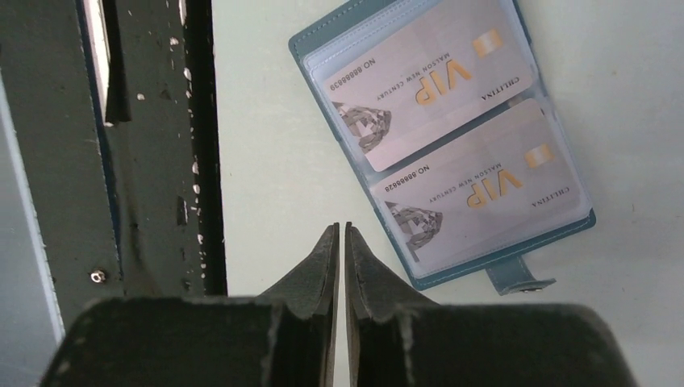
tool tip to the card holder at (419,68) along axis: 67 mm.
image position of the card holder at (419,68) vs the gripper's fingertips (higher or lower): Higher.
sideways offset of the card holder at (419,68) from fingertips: Right: 37 mm.
